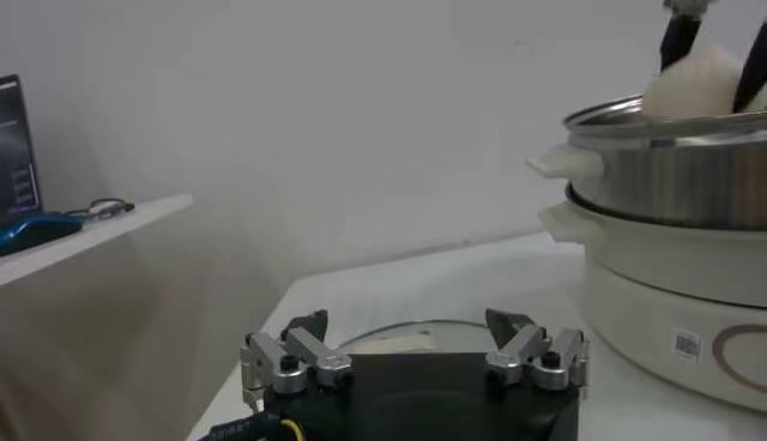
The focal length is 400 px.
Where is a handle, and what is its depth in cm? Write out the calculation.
Position in the image: (571, 163)
Edge pixels: (534, 158), (603, 167)
Apparent span = √((603 − 534)² + (167 − 158)²) = 70 px
True span ≈ 6.3 cm
Distance = focal length × true span / apparent span = 400 × 6.3 / 70 = 36.0 cm
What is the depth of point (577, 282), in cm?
52.3
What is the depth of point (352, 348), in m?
0.49
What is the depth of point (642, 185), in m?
0.29
